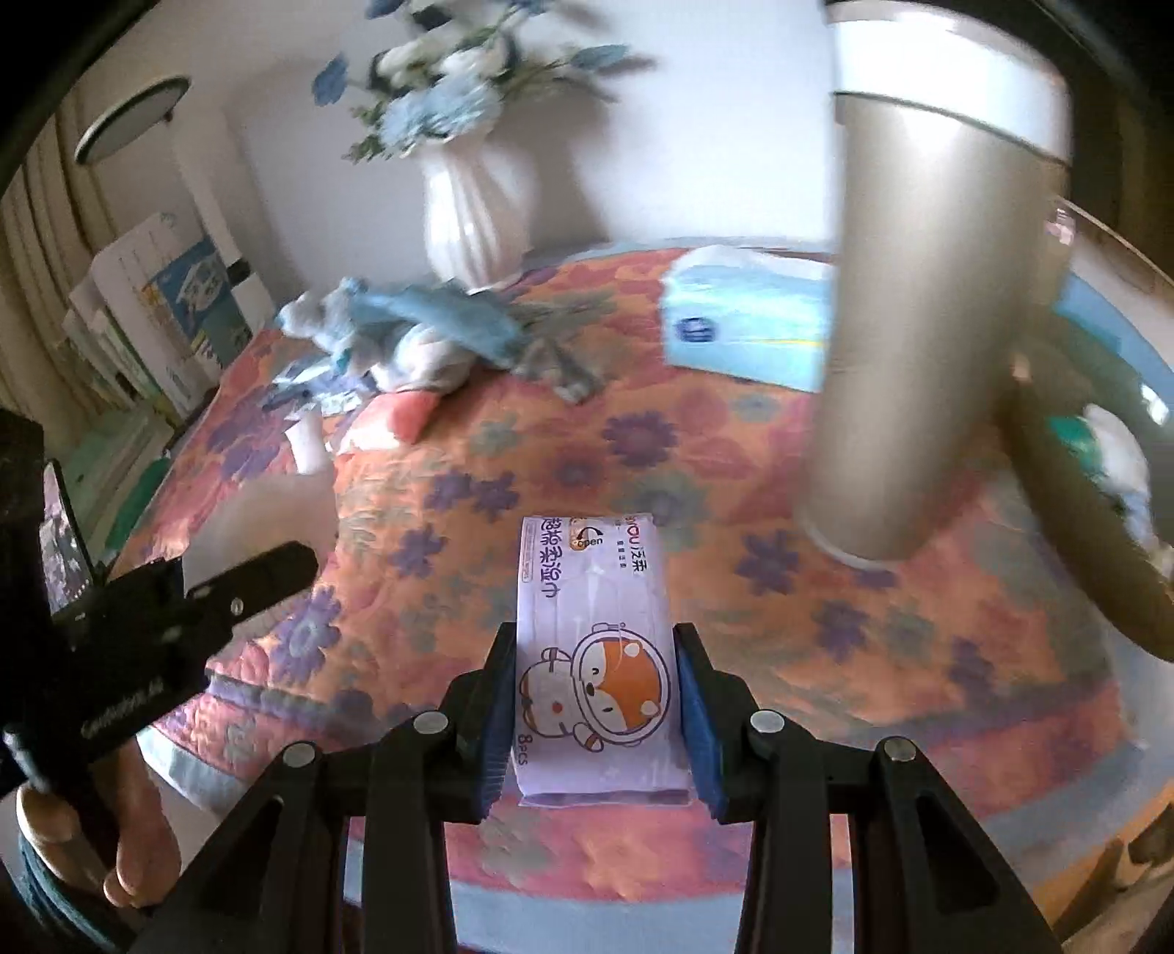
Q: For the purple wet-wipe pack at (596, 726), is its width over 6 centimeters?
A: no
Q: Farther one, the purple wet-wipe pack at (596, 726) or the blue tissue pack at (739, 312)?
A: the blue tissue pack
